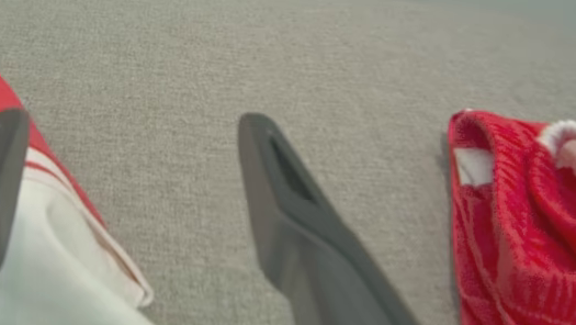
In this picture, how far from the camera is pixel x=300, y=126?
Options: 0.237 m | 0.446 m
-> 0.237 m
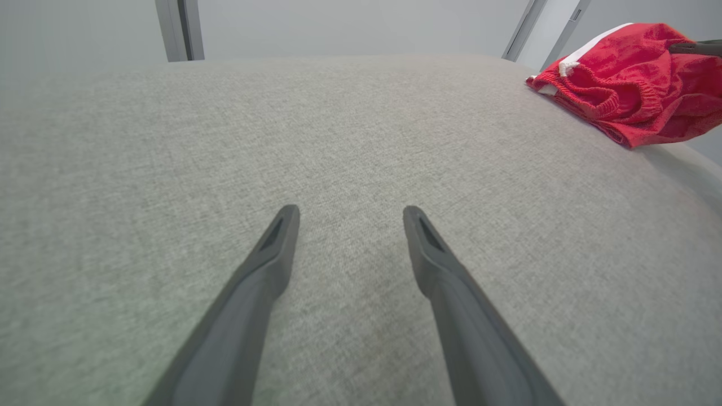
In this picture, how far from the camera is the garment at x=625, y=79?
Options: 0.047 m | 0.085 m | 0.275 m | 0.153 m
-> 0.275 m
